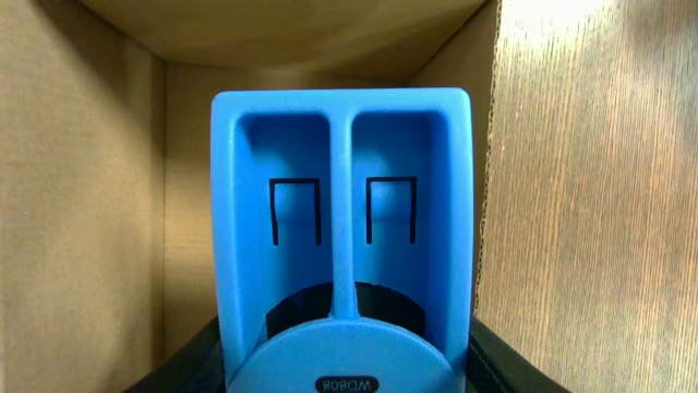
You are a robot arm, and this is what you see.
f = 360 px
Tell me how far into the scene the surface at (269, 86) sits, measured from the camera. Approximately 19.0cm.
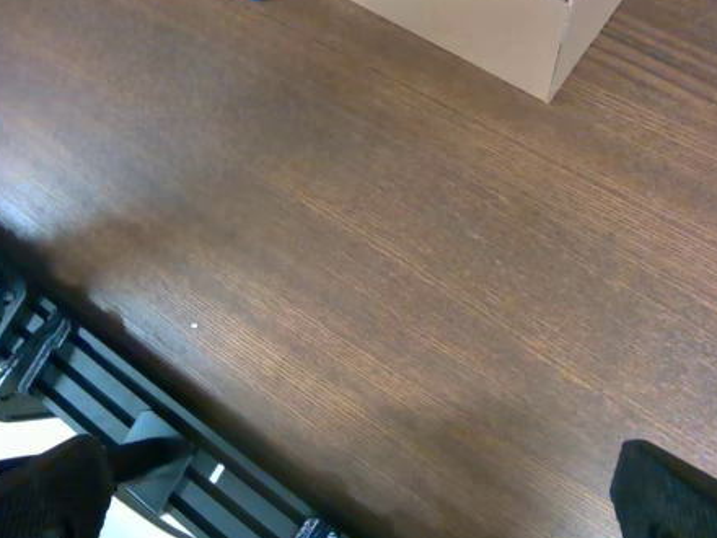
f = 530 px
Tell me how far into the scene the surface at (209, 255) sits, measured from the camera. Approximately 37.2cm.
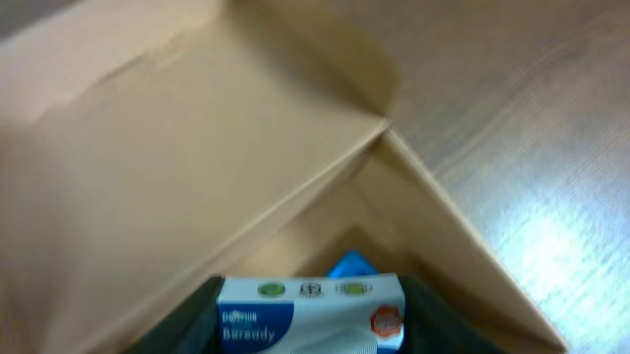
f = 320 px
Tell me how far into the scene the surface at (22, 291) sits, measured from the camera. Approximately 13.6cm.
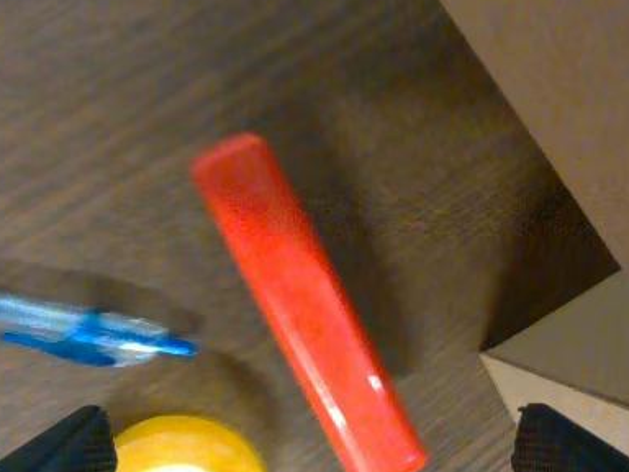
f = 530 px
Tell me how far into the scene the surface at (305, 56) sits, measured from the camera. Approximately 17.4cm.
